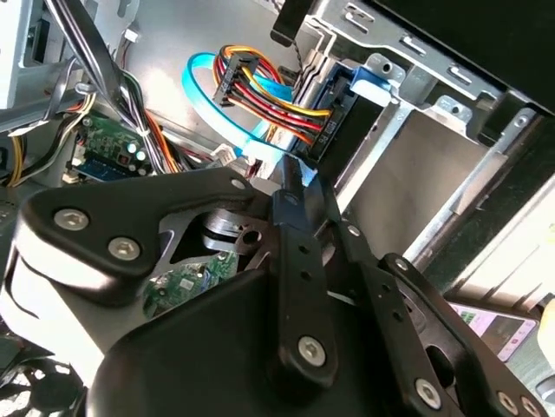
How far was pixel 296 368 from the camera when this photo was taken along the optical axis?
0.198 feet

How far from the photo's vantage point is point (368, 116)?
152 mm

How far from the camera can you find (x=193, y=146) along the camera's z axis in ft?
1.03

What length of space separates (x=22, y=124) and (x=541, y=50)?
266 mm

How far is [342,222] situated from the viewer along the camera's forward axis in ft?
0.41

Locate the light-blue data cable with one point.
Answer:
(188,81)

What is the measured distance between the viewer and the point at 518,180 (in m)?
0.14

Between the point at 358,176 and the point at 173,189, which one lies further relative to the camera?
the point at 358,176

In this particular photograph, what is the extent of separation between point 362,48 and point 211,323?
127 millimetres

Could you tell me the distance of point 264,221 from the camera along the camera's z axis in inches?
4.46

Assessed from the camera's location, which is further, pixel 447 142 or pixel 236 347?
pixel 447 142

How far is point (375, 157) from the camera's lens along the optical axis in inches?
6.29

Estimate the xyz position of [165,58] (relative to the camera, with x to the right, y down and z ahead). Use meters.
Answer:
(-0.093, -0.124, 0.286)

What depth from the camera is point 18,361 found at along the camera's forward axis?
320 millimetres

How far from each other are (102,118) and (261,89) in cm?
21.0

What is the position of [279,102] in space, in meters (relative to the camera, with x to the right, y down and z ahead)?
(0.001, -0.044, 0.146)

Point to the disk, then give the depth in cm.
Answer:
(340, 126), 15.4 cm

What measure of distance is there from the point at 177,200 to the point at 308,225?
4.0cm
